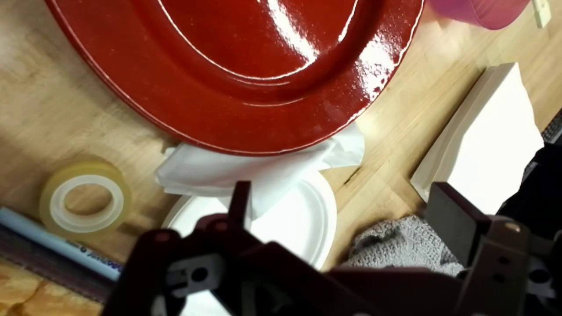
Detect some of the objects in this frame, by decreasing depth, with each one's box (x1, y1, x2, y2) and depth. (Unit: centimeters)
1. gray knit cloth: [344, 215, 463, 276]; 36.6 cm
2. white napkin stack: [411, 63, 544, 215]; 35.5 cm
3. white plate: [162, 172, 337, 316]; 27.0 cm
4. red plate: [47, 0, 423, 155]; 21.6 cm
5. white tissue: [156, 123, 364, 219]; 19.3 cm
6. blue marker: [0, 207, 122, 281]; 19.3 cm
7. yellow tape roll: [39, 161, 132, 241]; 17.6 cm
8. dark ruler: [0, 225, 115, 304]; 16.8 cm

